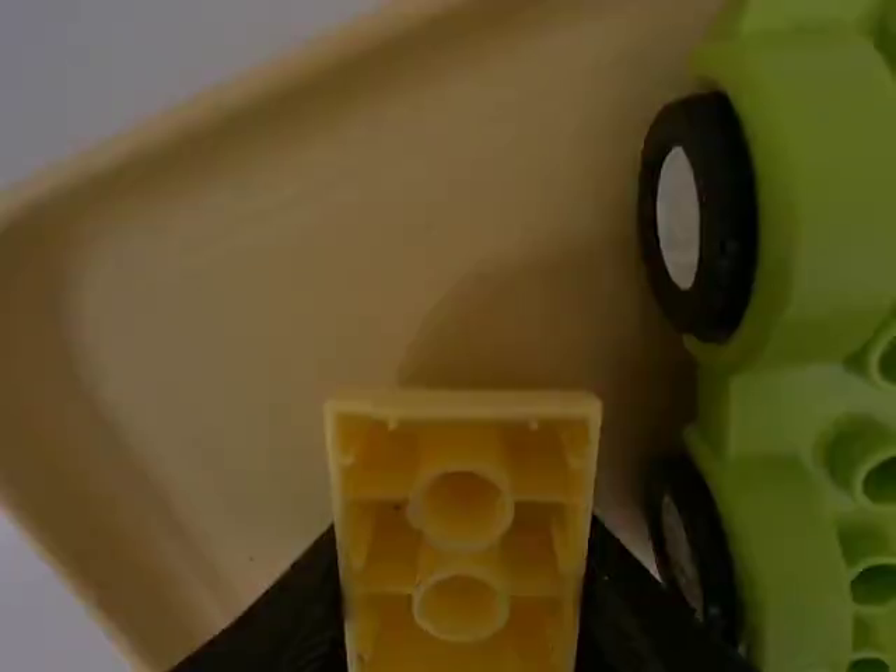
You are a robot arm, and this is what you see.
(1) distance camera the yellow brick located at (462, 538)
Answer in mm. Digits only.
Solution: 69
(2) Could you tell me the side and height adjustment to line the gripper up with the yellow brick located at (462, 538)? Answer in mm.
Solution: left by 0 / up by 20
